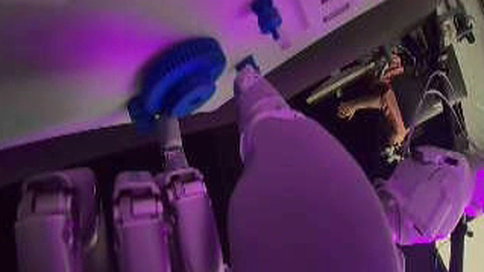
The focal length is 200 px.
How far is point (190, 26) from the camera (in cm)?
10.3
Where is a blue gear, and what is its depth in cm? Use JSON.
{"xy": [181, 79], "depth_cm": 12.0}
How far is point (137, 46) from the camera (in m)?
0.095
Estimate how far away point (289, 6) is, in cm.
12.4
